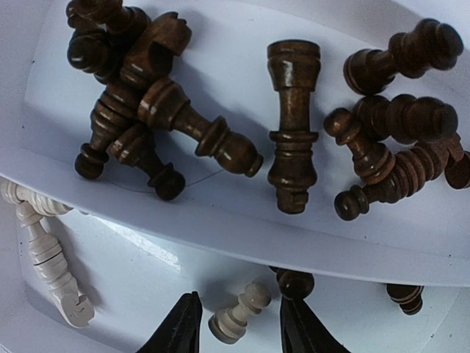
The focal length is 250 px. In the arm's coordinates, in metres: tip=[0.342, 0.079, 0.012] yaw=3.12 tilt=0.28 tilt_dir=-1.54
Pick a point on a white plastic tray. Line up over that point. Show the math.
White plastic tray: pixel (132, 257)
Where the gripper would land: (239, 303)
Offset right in the image ≈ -0.044 m
Offset up in the image ≈ 0.018 m
Image right, in the arm's axes = (cos(yaw), sin(yaw)) = (cos(3.12), sin(3.12)) = (-1.000, 0.022)
Image up, in the arm's axes = (-sin(yaw), cos(yaw)) = (-0.022, -1.000)
Move = offset right * image right + offset up * image up = -0.044 * (-1.000, 0.022) + 0.018 * (-0.022, -1.000) = (0.044, -0.019) m
Goal = tip + move = (0.342, 0.079) + (0.044, -0.019) = (0.386, 0.060) m
Distance to move = sqrt(0.044^2 + (-0.019)^2) = 0.048 m
Lined up to begin with (within 0.02 m)? 0.048 >= 0.02, so no
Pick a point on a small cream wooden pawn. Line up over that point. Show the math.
Small cream wooden pawn: pixel (237, 316)
Where the gripper would land: (239, 303)
Offset right in the image ≈ -0.001 m
Offset up in the image ≈ -0.005 m
Image right, in the arm's axes = (cos(yaw), sin(yaw)) = (cos(3.12), sin(3.12)) = (-1.000, 0.022)
Image up, in the arm's axes = (-sin(yaw), cos(yaw)) = (-0.022, -1.000)
Move = offset right * image right + offset up * image up = -0.001 * (-1.000, 0.022) + (-0.005) * (-0.022, -1.000) = (0.001, 0.005) m
Goal = tip + move = (0.342, 0.079) + (0.001, 0.005) = (0.343, 0.084) m
Distance to move = sqrt(0.001^2 + 0.005^2) = 0.005 m
Lined up to begin with (within 0.02 m)? 0.005 < 0.02, so yes
